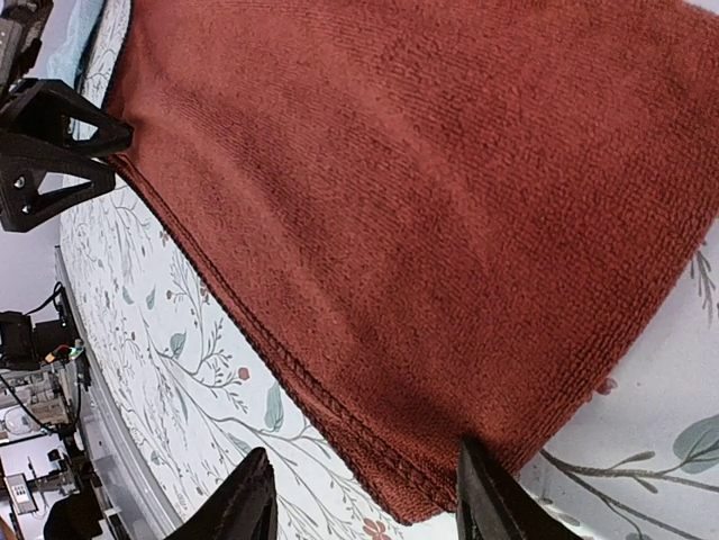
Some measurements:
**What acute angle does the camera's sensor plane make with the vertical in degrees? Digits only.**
51

